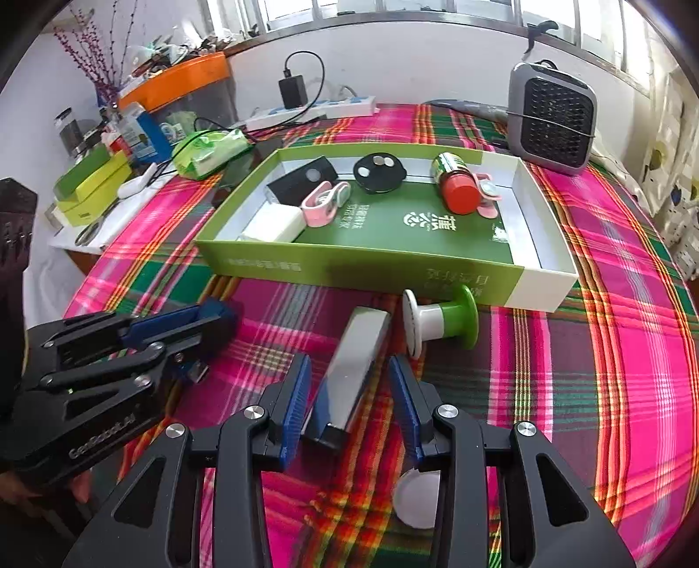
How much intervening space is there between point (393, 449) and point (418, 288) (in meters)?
0.083

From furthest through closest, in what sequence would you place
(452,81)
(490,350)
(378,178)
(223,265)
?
(452,81) > (378,178) > (223,265) > (490,350)

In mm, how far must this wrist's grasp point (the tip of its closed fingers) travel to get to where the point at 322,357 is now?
16

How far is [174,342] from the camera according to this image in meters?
0.110

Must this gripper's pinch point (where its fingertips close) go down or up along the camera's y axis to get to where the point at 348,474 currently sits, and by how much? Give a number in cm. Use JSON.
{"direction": "down", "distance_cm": 4.3}

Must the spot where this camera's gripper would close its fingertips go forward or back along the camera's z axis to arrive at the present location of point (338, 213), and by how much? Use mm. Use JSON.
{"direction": "forward", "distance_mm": 78}

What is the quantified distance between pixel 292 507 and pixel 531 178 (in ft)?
0.862

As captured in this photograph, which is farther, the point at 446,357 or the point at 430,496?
the point at 446,357

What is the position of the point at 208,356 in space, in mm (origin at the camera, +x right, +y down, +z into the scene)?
(-84, 39, 145)

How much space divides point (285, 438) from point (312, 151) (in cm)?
24.5

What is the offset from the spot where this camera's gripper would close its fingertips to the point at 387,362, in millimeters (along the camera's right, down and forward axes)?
(19, -2, 1)

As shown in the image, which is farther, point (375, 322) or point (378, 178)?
point (378, 178)

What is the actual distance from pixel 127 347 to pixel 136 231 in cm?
25.3

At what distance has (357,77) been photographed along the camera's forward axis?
1.402ft

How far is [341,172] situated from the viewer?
24.4 cm

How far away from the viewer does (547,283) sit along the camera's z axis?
0.113m

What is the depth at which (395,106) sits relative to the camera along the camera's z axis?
42.7cm

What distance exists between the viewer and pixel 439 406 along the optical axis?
3.12 inches

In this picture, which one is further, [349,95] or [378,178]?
[349,95]

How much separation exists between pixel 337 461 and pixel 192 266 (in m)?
0.187

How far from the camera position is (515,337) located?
0.415 ft

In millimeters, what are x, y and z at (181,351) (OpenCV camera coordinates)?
(-78, 28, 107)

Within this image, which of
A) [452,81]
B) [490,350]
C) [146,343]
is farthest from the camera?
[452,81]

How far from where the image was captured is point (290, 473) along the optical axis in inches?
3.98

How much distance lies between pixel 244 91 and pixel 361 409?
2.382 ft

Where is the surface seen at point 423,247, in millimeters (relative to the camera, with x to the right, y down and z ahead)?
(50, -31, 173)

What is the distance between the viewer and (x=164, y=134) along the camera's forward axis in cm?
44.4
